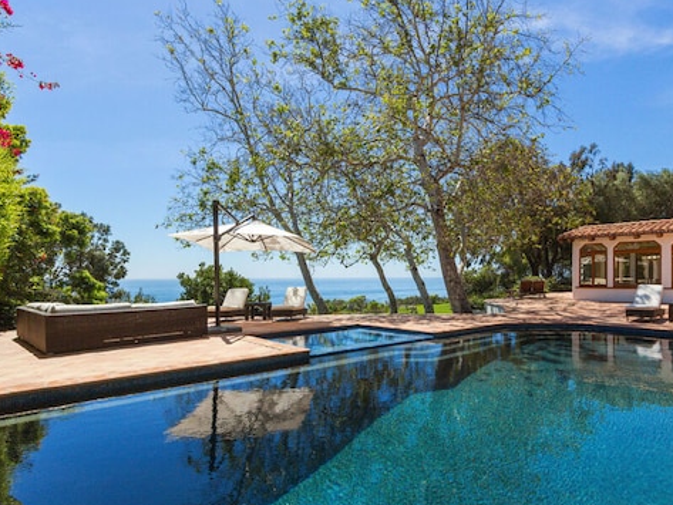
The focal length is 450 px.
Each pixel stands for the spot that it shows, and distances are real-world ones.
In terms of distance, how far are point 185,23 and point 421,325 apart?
15194 millimetres

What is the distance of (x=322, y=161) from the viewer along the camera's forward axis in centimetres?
1525

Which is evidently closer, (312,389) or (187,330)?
(312,389)

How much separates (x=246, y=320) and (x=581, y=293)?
15.9 m

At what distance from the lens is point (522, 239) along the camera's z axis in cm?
1983

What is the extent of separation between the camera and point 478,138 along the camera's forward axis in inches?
612

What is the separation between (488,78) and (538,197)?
511 cm

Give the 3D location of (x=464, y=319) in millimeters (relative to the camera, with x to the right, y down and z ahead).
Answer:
(3960, 2051, 13577)

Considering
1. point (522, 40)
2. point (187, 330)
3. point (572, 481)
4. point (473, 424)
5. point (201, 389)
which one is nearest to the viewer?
point (572, 481)

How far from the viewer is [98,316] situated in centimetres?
928

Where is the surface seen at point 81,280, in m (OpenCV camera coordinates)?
(-9.00, 1.02, 17.19)

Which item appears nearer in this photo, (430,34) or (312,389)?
(312,389)

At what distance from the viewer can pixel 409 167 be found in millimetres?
16559

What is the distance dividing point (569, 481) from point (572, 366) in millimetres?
4932

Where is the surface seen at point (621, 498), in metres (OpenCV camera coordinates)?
(2.43, 2.10, 3.61)

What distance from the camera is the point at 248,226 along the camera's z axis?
11581 mm

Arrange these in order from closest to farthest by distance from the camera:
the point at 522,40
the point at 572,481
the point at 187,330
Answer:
the point at 572,481
the point at 187,330
the point at 522,40

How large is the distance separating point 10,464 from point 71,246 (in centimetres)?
1407

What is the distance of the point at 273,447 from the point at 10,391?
364 centimetres

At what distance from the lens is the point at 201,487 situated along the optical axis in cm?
423

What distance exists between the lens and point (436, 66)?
14.7 metres

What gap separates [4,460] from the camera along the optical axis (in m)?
4.86

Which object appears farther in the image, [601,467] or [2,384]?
[2,384]
